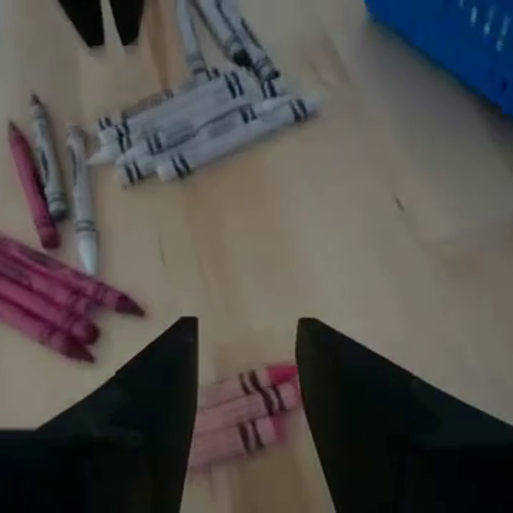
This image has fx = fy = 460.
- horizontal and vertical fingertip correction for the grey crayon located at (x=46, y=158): 95 mm to the left, 24 mm up
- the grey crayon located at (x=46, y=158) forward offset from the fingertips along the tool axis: 145 mm
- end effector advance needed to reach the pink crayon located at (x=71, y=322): 74 mm
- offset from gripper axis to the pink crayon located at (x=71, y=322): 67 mm to the left, 34 mm down
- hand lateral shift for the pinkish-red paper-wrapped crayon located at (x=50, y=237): 85 mm to the left
